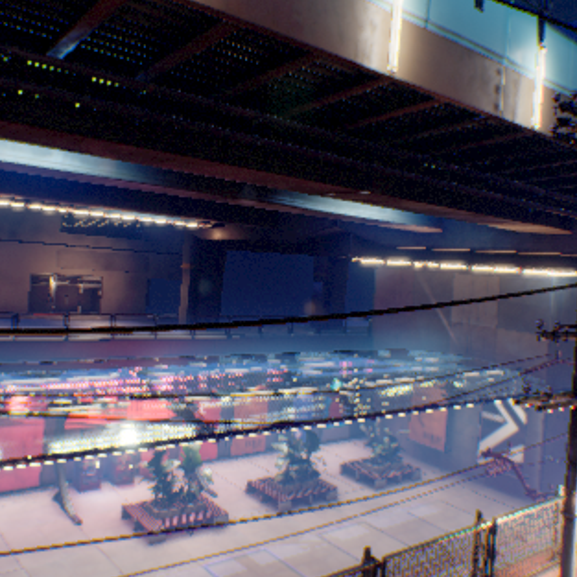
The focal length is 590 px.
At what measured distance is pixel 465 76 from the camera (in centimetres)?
1223

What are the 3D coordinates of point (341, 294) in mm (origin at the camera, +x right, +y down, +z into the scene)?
(4492, 270, 54108)

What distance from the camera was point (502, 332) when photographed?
36229 mm

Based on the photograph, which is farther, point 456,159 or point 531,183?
point 531,183

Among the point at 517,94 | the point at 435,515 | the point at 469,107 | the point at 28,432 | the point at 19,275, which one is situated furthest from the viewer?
the point at 19,275

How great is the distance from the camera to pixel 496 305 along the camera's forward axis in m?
36.5

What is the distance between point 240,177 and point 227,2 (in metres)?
6.55

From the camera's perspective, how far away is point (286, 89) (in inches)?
478

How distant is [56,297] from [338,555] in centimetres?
3481

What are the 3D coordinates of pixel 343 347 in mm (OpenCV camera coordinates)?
(3522, 3848, 41390)

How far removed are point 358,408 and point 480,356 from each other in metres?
16.5

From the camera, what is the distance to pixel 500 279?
119ft

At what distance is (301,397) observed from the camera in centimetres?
3890

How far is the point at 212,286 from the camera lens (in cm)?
4459

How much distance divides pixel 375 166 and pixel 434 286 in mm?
25500

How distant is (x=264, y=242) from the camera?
126 ft

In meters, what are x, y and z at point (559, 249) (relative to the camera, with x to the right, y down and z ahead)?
(10.04, -1.59, 23.51)

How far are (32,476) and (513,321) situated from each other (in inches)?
1070

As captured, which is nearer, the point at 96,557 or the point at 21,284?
the point at 96,557

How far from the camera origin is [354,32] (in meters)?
10.0

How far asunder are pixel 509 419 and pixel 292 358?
1263cm

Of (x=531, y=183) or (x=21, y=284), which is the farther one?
(x=21, y=284)

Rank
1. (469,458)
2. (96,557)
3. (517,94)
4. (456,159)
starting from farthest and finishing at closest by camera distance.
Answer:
(469,458), (96,557), (456,159), (517,94)
